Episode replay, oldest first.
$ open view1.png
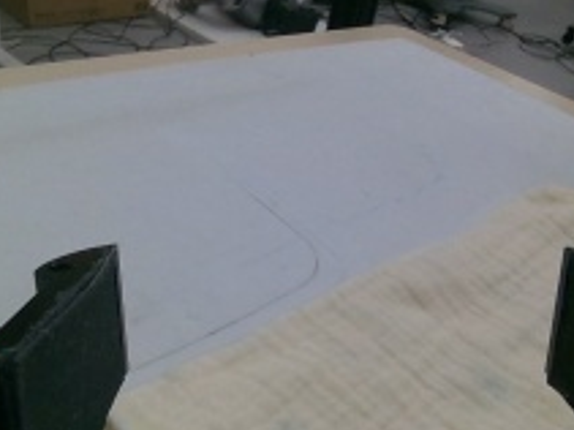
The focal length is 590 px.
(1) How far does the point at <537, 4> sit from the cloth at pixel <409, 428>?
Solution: ~471.8cm
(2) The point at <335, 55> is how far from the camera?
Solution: ~51.3cm
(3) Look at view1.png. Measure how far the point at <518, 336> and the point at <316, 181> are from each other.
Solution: ~13.5cm
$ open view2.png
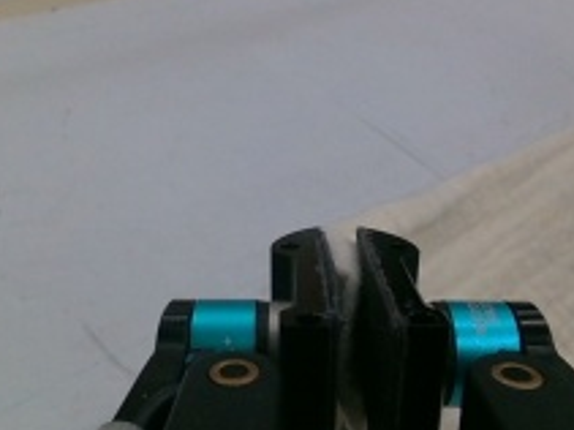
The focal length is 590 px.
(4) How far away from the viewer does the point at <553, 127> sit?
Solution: ~27.4cm
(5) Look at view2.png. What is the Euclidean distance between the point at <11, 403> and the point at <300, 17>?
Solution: ~25.7cm
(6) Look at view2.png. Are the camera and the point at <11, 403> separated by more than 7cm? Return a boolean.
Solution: true
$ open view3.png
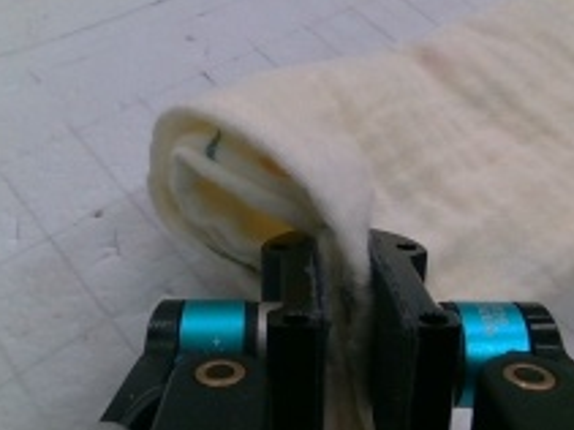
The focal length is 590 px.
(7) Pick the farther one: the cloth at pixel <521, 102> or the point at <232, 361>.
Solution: the cloth at pixel <521, 102>
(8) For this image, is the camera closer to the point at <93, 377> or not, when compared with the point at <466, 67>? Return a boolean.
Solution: true
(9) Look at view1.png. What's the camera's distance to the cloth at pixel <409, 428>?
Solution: ~19.9cm
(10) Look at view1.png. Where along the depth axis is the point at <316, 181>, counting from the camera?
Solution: ~33.0cm
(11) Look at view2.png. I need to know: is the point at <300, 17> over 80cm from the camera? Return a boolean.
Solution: false
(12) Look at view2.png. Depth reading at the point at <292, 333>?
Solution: ~7.6cm
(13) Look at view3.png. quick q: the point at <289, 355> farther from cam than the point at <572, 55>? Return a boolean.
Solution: false
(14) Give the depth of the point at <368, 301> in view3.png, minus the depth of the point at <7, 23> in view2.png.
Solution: -19.4cm
